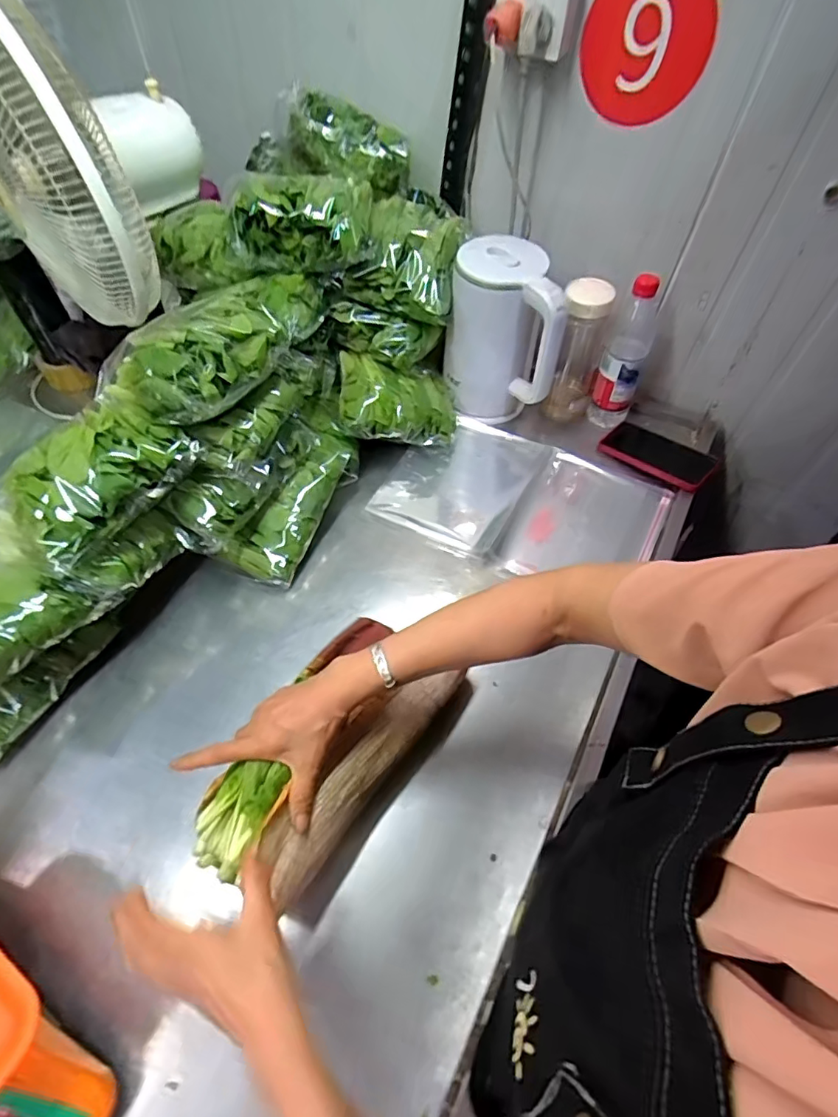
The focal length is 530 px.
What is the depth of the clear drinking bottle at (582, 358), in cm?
80.9
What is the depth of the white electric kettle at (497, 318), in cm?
80.5
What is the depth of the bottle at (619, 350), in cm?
78.0
